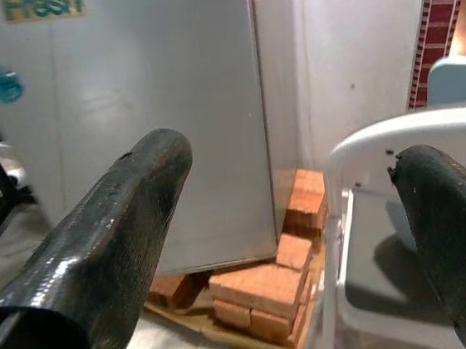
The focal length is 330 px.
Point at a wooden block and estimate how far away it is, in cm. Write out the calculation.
Position in the image: (231, 313)
Edges: (214, 309), (250, 320)
Apparent span = √((250 − 214)² + (320 − 309)²) = 38 px
True span ≈ 9.2 cm
Distance = focal length × true span ÷ apparent span = 330 × 9.2 ÷ 38 = 79.9 cm
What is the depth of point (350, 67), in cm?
89.8
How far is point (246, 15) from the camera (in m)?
0.478
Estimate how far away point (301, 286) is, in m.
0.780
